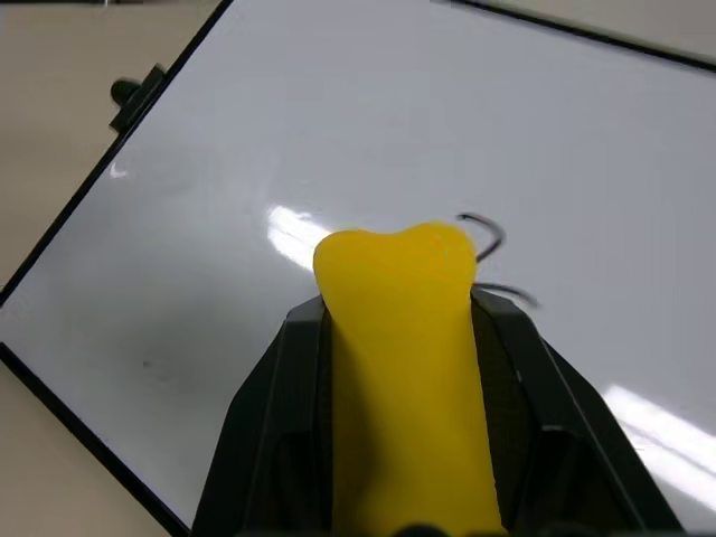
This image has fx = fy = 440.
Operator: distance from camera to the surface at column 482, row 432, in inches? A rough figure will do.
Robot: The camera is 3 in from the surface at column 482, row 432.
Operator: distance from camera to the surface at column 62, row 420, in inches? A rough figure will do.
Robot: The camera is 6 in from the surface at column 62, row 420.
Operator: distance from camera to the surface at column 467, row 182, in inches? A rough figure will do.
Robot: The camera is 5 in from the surface at column 467, row 182.
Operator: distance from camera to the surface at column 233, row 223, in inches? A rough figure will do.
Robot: The camera is 6 in from the surface at column 233, row 223.
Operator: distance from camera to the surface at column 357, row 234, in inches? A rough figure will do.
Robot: The camera is 4 in from the surface at column 357, row 234.
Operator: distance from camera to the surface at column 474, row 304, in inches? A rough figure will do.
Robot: The camera is 4 in from the surface at column 474, row 304.
